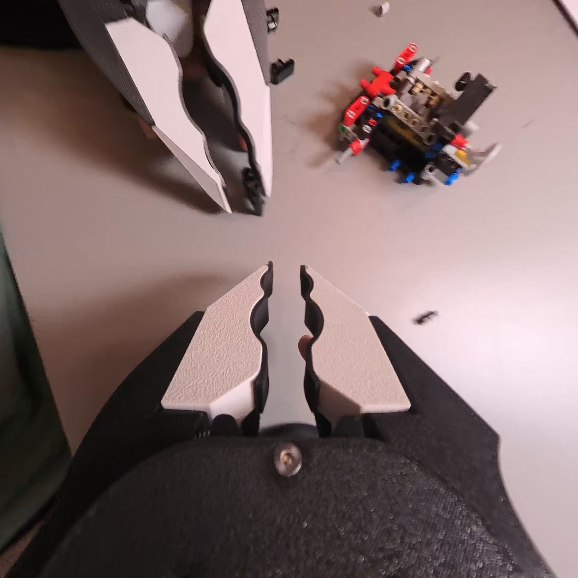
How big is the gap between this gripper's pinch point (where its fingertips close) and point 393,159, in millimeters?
134

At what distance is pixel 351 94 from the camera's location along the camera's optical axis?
0.21 m

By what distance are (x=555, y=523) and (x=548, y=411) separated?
72 mm

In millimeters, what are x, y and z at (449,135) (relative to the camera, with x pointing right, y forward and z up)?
(104, 158, 100)

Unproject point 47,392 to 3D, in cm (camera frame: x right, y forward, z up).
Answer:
(-16.8, 16.9, -7.2)

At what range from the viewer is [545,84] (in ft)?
0.74

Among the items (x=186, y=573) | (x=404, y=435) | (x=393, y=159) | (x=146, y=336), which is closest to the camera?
(x=186, y=573)

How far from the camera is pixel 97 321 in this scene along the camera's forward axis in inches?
6.81

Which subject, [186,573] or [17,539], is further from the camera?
[17,539]

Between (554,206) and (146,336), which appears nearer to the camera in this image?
(146,336)

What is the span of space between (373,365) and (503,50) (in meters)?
0.34

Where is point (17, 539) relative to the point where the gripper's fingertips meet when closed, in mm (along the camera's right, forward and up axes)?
(-231, 53, -227)

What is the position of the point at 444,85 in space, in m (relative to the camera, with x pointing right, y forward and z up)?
(0.141, 0.220, 0.185)

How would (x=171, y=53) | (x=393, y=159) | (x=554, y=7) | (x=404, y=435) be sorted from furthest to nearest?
(x=554, y=7)
(x=393, y=159)
(x=171, y=53)
(x=404, y=435)

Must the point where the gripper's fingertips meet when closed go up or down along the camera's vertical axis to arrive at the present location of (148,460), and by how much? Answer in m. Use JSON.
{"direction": "down", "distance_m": 0.051}

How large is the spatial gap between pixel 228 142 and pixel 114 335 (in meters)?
0.17

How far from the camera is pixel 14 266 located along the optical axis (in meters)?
0.17

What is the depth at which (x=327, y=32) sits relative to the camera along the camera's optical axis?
221mm

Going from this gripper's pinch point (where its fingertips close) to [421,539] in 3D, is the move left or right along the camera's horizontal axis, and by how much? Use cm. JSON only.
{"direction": "right", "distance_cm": 2.2}

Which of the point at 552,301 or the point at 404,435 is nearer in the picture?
the point at 404,435

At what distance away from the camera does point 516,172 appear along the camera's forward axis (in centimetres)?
21.0

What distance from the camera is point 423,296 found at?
18.9 cm

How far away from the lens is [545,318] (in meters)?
0.19

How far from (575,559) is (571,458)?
0.06m

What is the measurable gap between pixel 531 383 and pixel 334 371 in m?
0.21

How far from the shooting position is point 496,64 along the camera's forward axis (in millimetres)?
226

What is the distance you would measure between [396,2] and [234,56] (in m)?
0.22
